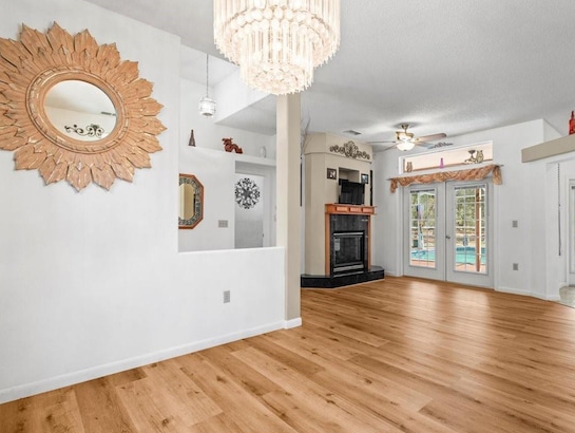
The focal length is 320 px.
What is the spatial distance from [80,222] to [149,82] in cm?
129

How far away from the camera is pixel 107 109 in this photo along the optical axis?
2630mm

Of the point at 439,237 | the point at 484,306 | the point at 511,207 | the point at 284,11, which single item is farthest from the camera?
the point at 439,237

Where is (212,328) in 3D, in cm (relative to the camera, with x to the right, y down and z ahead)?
(-71, 108, 314)

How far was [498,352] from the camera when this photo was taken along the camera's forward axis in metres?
2.93

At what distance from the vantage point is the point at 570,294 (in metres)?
5.43

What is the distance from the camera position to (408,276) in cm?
718

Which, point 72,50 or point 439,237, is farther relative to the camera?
point 439,237

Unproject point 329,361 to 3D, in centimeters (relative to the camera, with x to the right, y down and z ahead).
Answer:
(36, 123, 276)

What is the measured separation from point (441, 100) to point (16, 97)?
4.71 m

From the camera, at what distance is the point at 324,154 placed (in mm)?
6298

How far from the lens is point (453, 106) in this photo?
4.72 meters

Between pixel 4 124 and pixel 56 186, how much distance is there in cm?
49

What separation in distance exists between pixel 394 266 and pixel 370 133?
9.88 ft

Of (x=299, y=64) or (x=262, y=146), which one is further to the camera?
(x=262, y=146)

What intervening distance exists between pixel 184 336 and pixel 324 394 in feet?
4.61

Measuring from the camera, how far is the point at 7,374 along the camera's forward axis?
224 centimetres

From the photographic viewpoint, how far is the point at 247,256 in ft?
11.1

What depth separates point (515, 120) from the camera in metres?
5.35

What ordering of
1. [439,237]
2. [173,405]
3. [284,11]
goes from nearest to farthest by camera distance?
[284,11] < [173,405] < [439,237]

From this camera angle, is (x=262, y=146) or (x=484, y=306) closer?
(x=484, y=306)

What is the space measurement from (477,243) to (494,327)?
9.63 ft

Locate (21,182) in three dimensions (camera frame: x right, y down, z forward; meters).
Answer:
(-1.85, -0.24, 2.31)
